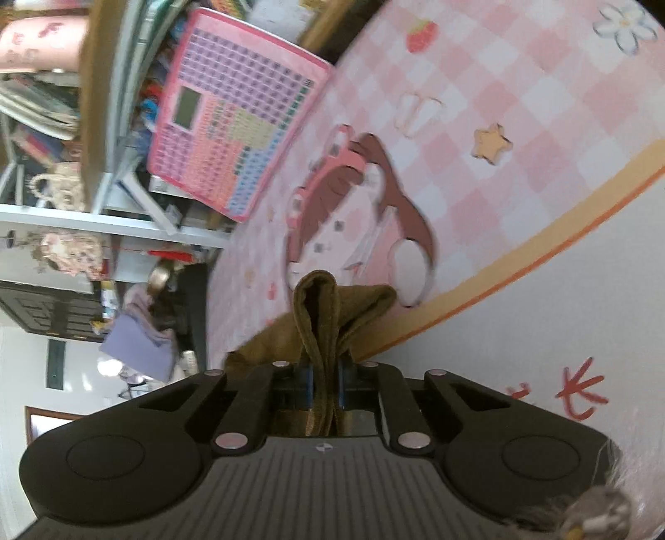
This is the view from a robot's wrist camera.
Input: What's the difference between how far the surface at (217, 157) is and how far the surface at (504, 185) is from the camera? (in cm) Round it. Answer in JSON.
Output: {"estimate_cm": 30}
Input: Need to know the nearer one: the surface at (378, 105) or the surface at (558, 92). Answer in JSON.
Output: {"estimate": "surface at (558, 92)"}
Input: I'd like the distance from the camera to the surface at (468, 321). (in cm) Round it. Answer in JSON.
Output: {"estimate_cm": 15}
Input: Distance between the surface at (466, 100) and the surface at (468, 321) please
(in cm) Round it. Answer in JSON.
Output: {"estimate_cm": 14}
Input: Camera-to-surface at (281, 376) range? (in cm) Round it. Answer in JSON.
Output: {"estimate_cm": 9}
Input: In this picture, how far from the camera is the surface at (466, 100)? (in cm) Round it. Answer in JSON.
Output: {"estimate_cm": 16}
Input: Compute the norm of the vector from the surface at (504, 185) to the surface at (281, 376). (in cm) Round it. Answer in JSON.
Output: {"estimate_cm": 14}
